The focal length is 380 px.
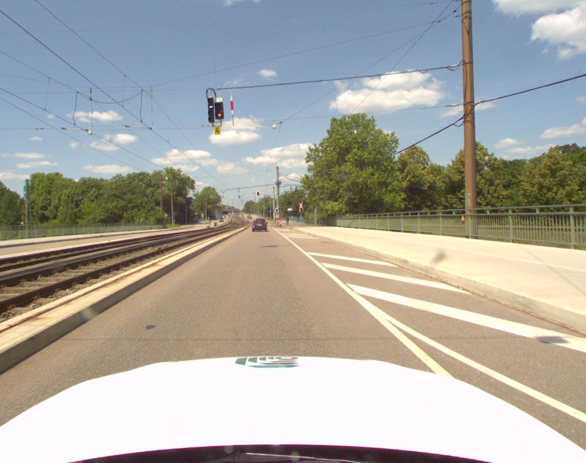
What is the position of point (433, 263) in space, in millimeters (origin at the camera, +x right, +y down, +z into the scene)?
(3346, 749, 9677)

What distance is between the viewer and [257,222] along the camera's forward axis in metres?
44.0

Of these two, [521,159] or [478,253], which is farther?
[521,159]

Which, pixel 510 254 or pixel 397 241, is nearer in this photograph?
pixel 510 254

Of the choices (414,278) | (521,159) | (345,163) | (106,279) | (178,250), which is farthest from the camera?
(521,159)

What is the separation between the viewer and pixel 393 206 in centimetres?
4660

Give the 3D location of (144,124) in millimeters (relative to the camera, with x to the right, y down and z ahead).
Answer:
(-6756, -4768, 16648)

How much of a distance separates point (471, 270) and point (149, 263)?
803 cm

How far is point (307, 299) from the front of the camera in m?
6.99

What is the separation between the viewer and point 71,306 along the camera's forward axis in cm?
551

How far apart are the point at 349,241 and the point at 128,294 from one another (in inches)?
486

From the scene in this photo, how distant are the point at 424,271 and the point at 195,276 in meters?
5.66

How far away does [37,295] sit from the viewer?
6.45 metres

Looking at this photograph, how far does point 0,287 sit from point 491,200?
5528cm

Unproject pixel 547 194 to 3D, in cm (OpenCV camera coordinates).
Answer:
(3017, -455, 4865)

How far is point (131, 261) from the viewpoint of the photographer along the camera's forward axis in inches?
448

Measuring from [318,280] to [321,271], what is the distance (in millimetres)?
1331

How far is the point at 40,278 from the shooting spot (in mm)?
8774

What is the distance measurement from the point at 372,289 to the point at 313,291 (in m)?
1.16

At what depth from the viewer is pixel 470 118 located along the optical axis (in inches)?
677

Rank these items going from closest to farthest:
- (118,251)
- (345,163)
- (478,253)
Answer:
1. (478,253)
2. (118,251)
3. (345,163)

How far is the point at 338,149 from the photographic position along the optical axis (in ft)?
155

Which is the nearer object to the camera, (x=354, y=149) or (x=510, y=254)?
(x=510, y=254)
